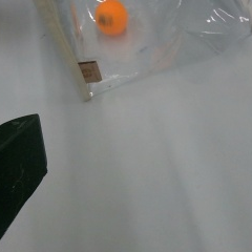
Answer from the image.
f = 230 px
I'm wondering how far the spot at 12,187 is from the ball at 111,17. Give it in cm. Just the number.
26.0
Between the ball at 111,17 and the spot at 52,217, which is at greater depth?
ball at 111,17
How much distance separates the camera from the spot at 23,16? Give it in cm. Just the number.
34.4
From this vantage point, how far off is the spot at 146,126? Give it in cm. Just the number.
25.0
